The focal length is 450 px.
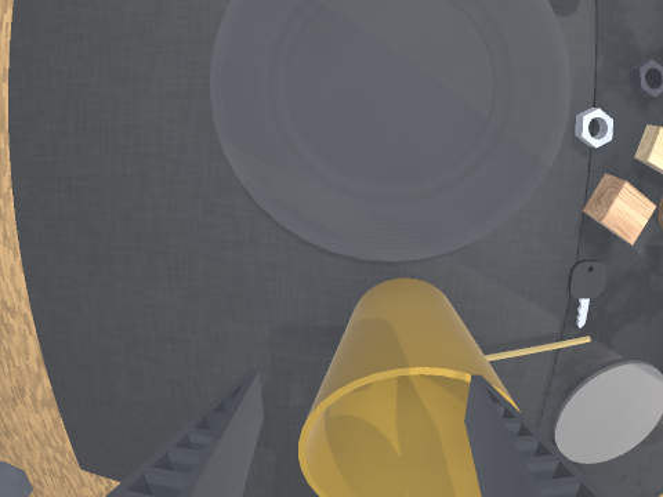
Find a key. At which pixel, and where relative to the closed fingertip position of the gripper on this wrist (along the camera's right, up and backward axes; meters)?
(586,285), offset (0.144, 0.024, -0.107)

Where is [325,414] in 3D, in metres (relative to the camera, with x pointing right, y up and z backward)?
(-0.004, -0.076, -0.194)

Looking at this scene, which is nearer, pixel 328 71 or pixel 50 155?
pixel 328 71

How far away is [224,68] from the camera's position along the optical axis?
0.217 metres

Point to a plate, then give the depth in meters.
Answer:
[390,116], 0.225 meters

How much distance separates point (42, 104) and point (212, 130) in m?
0.131

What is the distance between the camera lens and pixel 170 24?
0.224 metres

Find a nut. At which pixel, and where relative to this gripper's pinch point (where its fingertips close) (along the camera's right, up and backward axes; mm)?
(604, 127), offset (139, 114, -75)

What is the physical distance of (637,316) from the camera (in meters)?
0.245

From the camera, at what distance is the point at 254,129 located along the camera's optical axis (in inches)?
8.96

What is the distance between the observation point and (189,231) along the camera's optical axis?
262 mm

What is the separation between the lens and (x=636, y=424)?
0.268 meters

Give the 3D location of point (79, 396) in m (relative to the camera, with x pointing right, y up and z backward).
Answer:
(-0.214, -0.124, -0.322)

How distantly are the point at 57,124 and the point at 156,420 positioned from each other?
0.229 m

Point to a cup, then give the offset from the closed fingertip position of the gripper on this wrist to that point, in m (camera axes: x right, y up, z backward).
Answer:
[399, 413], offset (0.028, -0.046, -0.105)

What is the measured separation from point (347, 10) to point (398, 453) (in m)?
0.231

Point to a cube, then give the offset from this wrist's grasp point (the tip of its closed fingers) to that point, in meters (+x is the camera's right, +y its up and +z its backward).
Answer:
(619, 207), offset (0.142, 0.068, -0.069)

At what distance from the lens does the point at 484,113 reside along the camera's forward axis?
21.8 centimetres

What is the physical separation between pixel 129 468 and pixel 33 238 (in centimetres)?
21.8

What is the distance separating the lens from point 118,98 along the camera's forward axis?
0.790 ft

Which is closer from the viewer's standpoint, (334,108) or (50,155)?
(334,108)

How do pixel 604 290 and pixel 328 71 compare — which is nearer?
pixel 328 71
